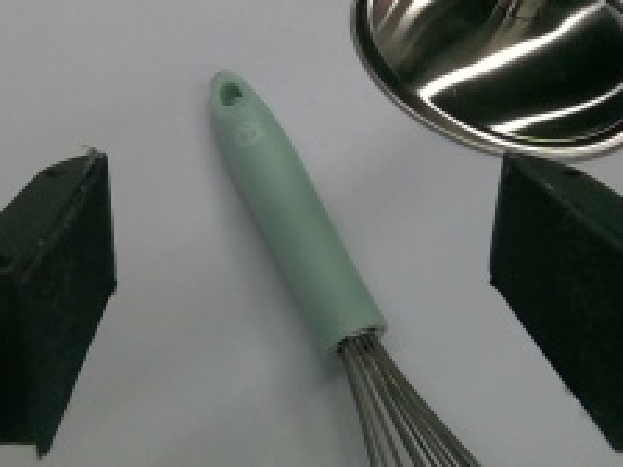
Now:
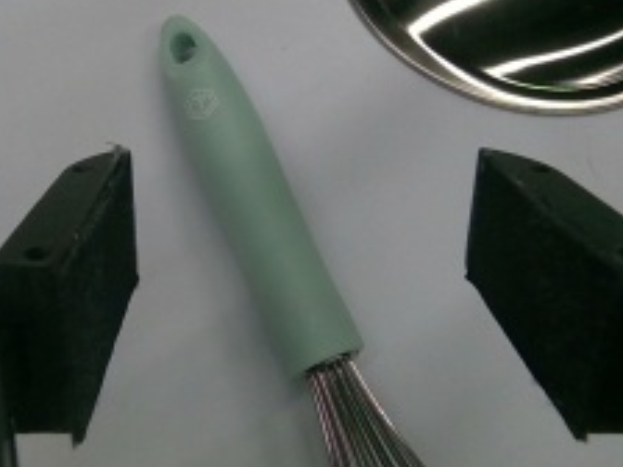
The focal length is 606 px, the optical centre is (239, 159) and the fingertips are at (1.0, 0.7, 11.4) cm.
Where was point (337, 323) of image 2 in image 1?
[362, 303]
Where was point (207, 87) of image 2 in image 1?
[253, 122]
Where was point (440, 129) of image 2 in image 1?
[449, 167]
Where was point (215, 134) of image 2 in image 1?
[258, 158]
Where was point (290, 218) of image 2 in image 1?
[322, 222]
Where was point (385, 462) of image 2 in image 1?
[428, 445]
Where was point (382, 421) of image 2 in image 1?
[420, 402]
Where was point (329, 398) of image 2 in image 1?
[363, 375]
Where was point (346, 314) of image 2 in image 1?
[369, 296]
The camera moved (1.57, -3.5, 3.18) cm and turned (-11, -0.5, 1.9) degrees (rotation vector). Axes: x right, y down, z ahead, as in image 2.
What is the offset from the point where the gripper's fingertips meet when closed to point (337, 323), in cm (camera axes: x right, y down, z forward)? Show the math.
Match in image 1: (362, 303)
Lens distortion: small
Without the rotation = (362, 303) rotated by (11, 0.5, -1.9) degrees = (367, 180)
Shift in y = 180 − 323 = -143 px
Pixels from centre = 180 − 159 = 21 px
Depth = (focal length × move down − pixels from centre × move ahead) / shift = (606 × (-3.5) − 21 × 3.18) / (-143) = (-2121 − 66.78) / (-143) = -2187.78 / (-143) = 15.3 cm
Right of the camera = (x − centre x) × depth / focal length = (337 − 239) × 15.3 / 606 = 2.5 cm
Down from the camera = (y − centre y) × depth / focal length = (323 − 159) × 15.3 / 606 = 4.1 cm
From the fingertips = (right, down, depth) − fingertips = (2.5, 4.1, 15.3) − (1.0, 0.7, 11.4) = (1.5, 3.4, 3.9) cm
Between the fingers? no
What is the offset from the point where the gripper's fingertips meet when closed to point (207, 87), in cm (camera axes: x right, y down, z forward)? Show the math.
Match in image 1: (253, 122)
Lens distortion: small
Without the rotation = (253, 122) rotated by (11, 0.5, -1.9) degrees = (256, 2)
Shift in y = 2 − 87 = -85 px
Pixels from centre = 2 − 159 = -157 px
Depth = (focal length × move down − pixels from centre × move ahead) / shift = (606 × (-3.5) − (-157) × 3.18) / (-85) = (-2121 − (-499.26)) / (-85) = -1621.74 / (-85) = 19.1 cm
Right of the camera = (x − centre x) × depth / focal length = (207 − 239) × 19.1 / 606 = -1.0 cm
Down from the camera = (y − centre y) × depth / focal length = (87 − 159) × 19.1 / 606 = -2.3 cm
From the fingertips = (right, down, depth) − fingertips = (-1.0, -2.3, 19.1) − (1.0, 0.7, 11.4) = (-2.0, -3.0, 7.7) cm
Between the fingers? no
